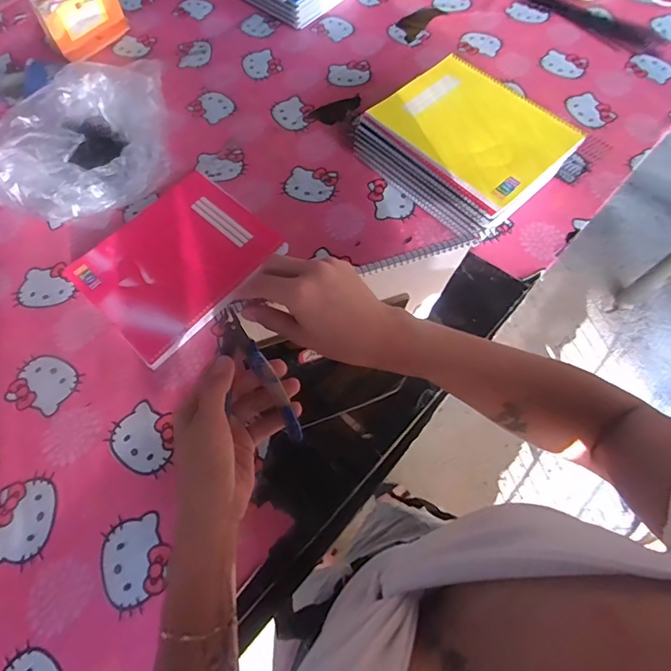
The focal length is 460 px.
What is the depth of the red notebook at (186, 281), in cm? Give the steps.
Endpoints: (109, 320), (239, 203)
Physical size ≈ 25.4 cm
Apparent size = √((239 - 109)² + (320 - 203)²) = 175 px
Distance from the camera = focal length × physical size / apparent size = 460 × 25.4 / 175 = 66.8 cm
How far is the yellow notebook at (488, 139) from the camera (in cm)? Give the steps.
Endpoints: (416, 76), (547, 182)
Physical size ≈ 24.8 cm
Apparent size = √((547 - 416)² + (182 - 76)²) = 169 px
Distance from the camera = focal length × physical size / apparent size = 460 × 24.8 / 169 = 67.5 cm
